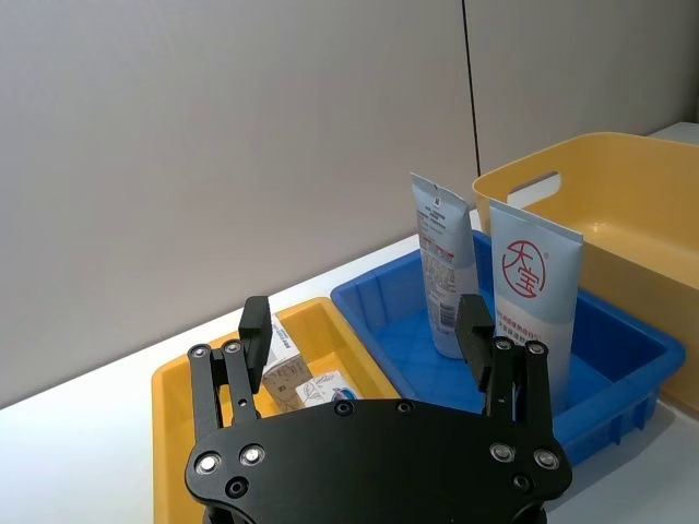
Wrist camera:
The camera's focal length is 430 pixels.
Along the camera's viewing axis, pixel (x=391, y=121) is 54.7 cm out.
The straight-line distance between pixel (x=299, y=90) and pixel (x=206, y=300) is 27.8 cm.
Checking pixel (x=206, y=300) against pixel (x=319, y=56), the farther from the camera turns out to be pixel (x=206, y=300).
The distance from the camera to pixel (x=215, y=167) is 46.9 cm.
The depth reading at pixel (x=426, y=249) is 37.5 cm.
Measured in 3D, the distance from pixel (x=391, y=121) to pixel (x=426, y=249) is 24.1 cm.
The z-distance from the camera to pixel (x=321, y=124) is 50.5 cm.
